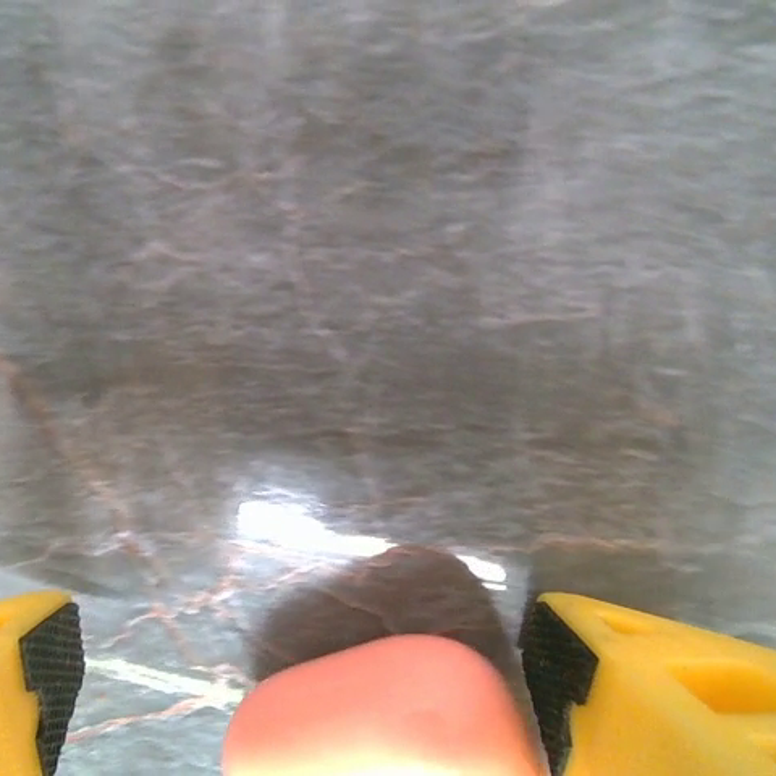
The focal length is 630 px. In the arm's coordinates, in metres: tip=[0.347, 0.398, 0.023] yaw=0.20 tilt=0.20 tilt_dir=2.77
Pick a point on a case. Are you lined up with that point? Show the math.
Case: pixel (383, 712)
Spot straight below the gripper: (306, 606)
Error right in the image: about 0.013 m
Error up in the image: about -0.004 m
Image right, in the arm's axes = (cos(yaw), sin(yaw)) = (cos(0.20), sin(0.20)) = (0.980, 0.199)
Image up, in the arm's axes = (-sin(yaw), cos(yaw)) = (-0.199, 0.980)
Move = error right * image right + error up * image up = 0.013 * (0.980, 0.199) + (-0.004) * (-0.199, 0.980) = (0.014, -0.001) m
Target = tip + move = (0.347, 0.398) + (0.014, -0.001) = (0.361, 0.397) m
Distance to move = sqrt(0.014^2 + (-0.001)^2) = 0.014 m
Lined up (within 0.02 m)? 0.014 < 0.02, so yes
